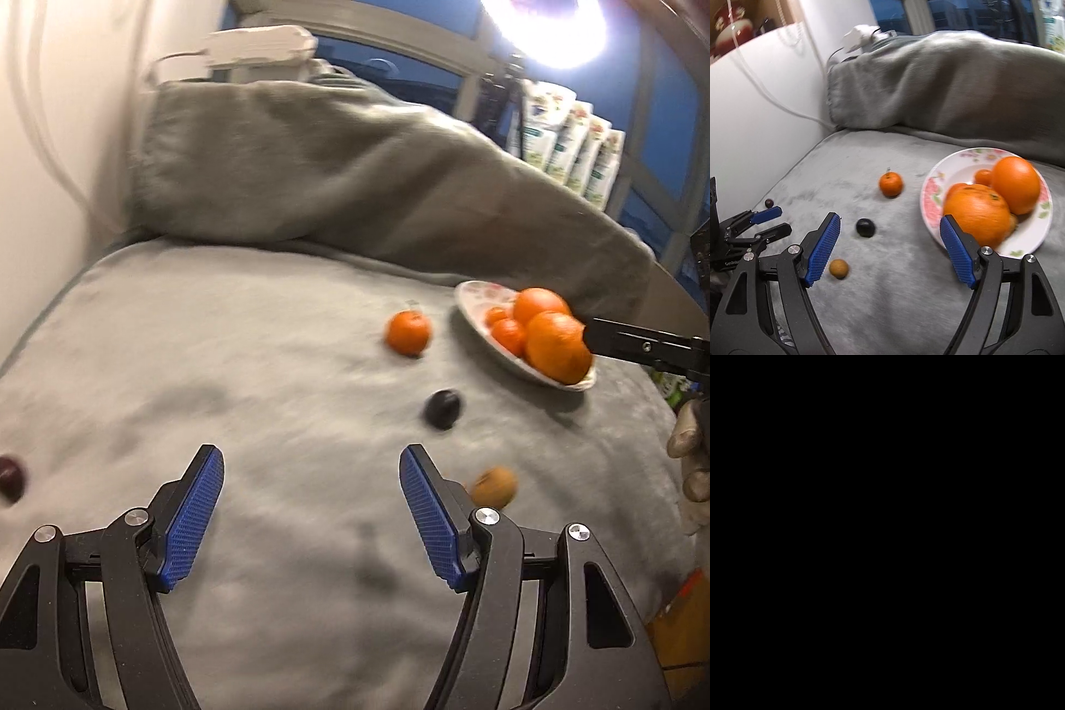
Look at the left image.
Question: open gripper how much for the loose mandarin near x=408, y=333?
Answer: 3.7 cm.

Question: From where this photo was taken, how far away is the dark plum near x=442, y=408?
Answer: 19.7 cm.

